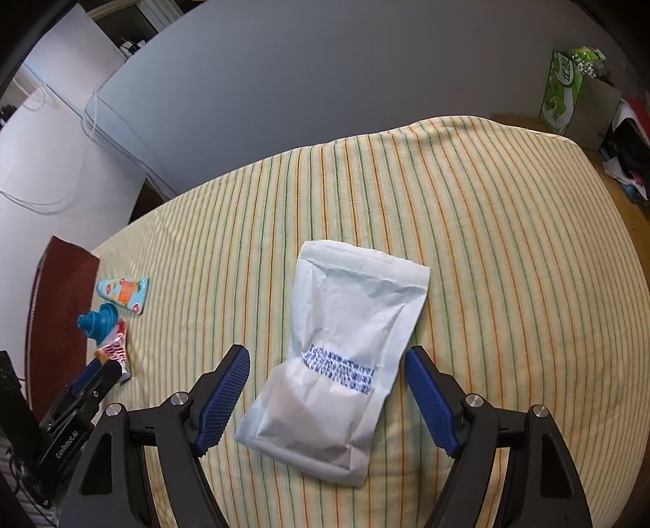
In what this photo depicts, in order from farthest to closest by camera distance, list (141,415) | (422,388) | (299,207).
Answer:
(299,207) > (422,388) > (141,415)

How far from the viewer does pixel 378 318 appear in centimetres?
12.2

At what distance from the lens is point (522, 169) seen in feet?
0.428

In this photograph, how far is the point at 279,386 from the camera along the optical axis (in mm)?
115

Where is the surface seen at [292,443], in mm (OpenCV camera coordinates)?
(-17, 80, 106)

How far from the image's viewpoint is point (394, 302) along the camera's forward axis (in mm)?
124

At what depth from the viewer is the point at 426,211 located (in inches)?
5.66

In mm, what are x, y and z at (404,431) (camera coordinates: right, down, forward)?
(41, 77, 109)

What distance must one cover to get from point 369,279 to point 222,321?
103mm

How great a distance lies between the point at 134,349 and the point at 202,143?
0.541 meters

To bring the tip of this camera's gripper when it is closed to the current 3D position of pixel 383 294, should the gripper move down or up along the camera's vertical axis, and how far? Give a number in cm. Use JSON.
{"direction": "up", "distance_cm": 3.1}

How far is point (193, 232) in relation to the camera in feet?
0.655

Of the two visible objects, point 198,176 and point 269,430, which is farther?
point 198,176

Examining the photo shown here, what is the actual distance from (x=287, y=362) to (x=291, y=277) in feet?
0.180

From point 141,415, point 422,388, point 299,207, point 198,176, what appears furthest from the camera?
point 198,176

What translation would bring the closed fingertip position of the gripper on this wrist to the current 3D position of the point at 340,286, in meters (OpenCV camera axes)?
(0.007, -0.034, 0.004)

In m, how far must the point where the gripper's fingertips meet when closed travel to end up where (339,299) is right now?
0.029

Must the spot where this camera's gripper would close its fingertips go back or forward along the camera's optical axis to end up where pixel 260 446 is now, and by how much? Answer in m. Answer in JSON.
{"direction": "back", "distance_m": 0.021}

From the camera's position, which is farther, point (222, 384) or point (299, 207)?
point (299, 207)

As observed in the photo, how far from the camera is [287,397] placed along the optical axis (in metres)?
0.111

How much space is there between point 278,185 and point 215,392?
0.157 meters

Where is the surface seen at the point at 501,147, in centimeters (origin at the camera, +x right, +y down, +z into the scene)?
(14.0, -10.8, 14.2)

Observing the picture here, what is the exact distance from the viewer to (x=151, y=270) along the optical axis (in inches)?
8.14

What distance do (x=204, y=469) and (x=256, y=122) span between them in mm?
619

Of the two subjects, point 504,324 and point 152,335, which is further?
point 152,335

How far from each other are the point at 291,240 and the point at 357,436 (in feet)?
0.406

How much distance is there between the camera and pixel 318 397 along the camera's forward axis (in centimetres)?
10.9
